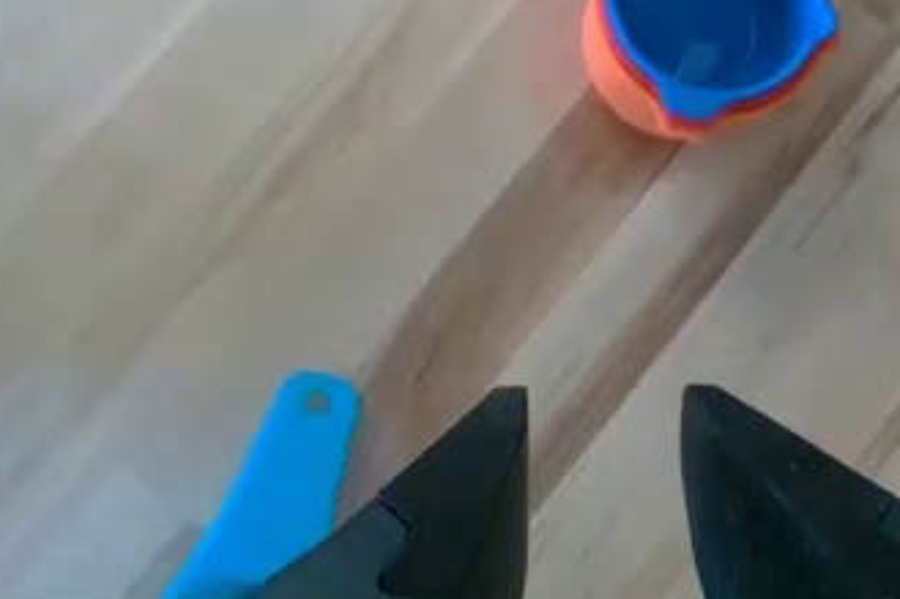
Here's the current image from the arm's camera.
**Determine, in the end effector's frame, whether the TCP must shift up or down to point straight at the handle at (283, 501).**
down

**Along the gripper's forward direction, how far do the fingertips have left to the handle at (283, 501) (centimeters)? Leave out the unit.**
16.6

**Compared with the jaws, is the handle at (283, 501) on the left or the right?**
left

